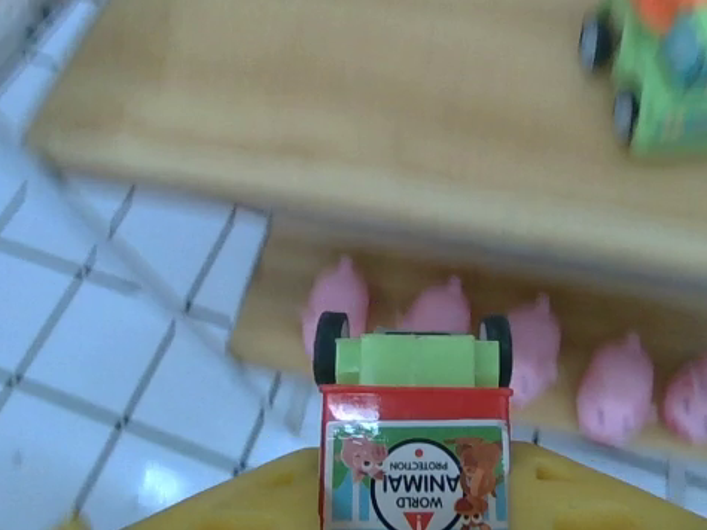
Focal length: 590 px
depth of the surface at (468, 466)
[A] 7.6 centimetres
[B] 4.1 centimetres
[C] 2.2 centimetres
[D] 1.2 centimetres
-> A
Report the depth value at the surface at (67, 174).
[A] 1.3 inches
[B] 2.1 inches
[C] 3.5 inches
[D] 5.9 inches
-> D
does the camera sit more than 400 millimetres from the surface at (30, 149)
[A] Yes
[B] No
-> B
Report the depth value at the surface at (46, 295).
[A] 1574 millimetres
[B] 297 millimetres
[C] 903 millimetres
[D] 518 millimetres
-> D
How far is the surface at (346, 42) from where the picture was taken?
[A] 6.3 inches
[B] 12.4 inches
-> A
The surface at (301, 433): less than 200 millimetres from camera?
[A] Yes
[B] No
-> B
